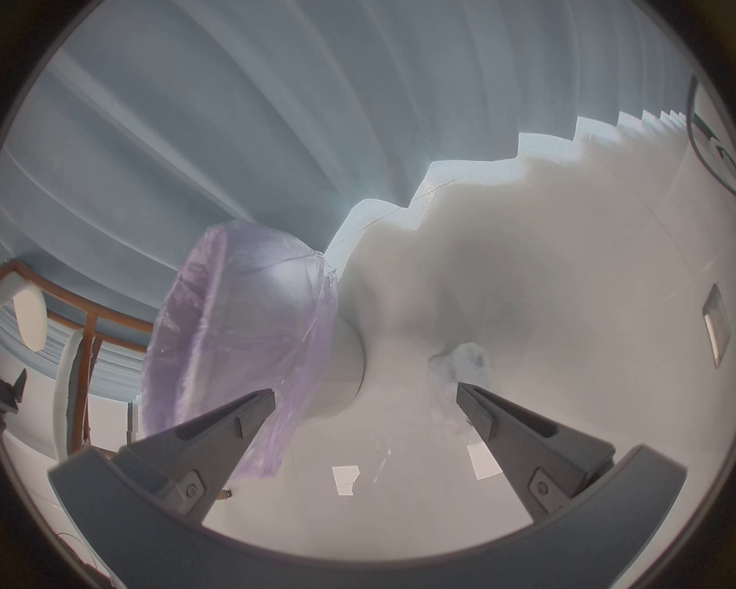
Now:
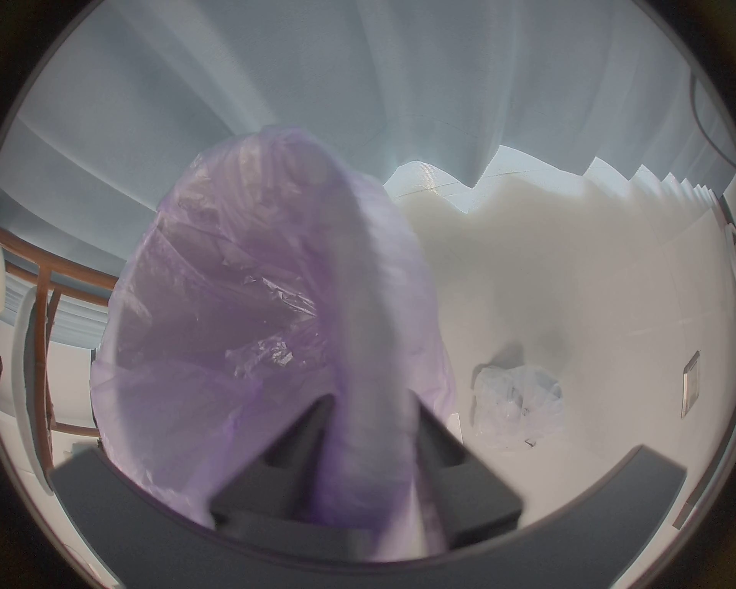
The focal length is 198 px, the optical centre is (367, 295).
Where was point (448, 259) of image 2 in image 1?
[397, 271]
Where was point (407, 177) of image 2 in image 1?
[363, 213]
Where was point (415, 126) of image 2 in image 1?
[349, 174]
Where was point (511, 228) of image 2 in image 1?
[452, 229]
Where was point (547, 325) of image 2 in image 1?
[499, 307]
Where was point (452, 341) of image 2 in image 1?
[406, 339]
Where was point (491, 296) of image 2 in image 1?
[437, 293]
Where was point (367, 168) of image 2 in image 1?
[322, 216]
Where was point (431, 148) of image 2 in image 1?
[367, 186]
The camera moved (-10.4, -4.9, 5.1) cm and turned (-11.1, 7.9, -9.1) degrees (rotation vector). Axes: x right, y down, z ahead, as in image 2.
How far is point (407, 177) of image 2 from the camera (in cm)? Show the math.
Same point in image 1: (363, 213)
Lens distortion: too large to triangulate
Estimated depth ≈ 33.3 cm
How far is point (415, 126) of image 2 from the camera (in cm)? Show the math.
Same point in image 1: (349, 174)
Lens distortion: too large to triangulate
Estimated depth ≈ 22.8 cm
